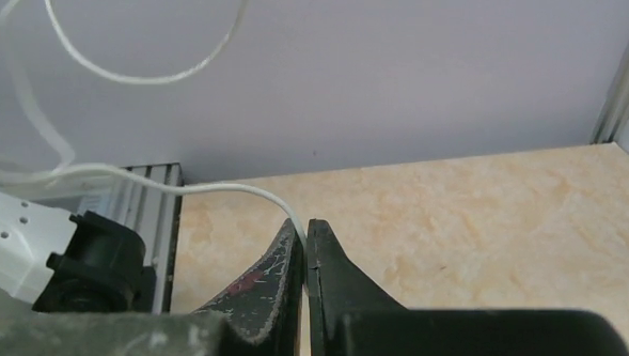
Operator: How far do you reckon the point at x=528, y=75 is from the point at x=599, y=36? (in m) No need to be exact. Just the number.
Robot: 0.12
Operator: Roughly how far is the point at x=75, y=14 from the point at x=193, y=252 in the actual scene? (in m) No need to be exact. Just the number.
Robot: 0.33
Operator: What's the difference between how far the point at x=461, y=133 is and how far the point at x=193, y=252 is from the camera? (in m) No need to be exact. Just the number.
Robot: 0.18
